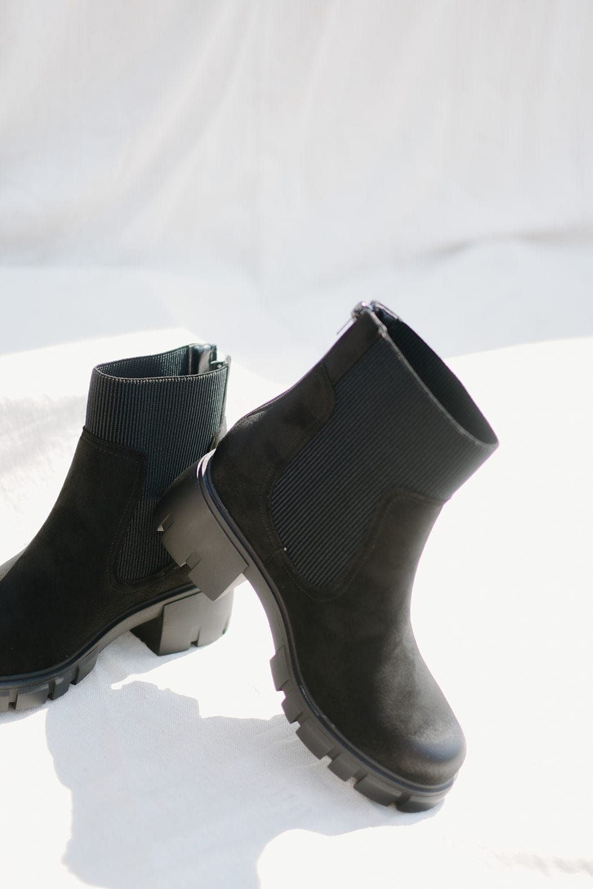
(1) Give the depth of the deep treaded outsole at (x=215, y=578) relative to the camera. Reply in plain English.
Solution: The deep treaded outsole at (x=215, y=578) is at a depth of 0.847 m.
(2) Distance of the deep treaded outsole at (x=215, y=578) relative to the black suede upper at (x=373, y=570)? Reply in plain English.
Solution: The black suede upper at (x=373, y=570) and the deep treaded outsole at (x=215, y=578) sit about 0.103 m from each other.
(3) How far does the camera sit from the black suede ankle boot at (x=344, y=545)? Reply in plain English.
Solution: The z-distance from the camera to the black suede ankle boot at (x=344, y=545) is 0.815 m.
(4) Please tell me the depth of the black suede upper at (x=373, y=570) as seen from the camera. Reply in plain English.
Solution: The distance from the camera to the black suede upper at (x=373, y=570) is 0.812 m.
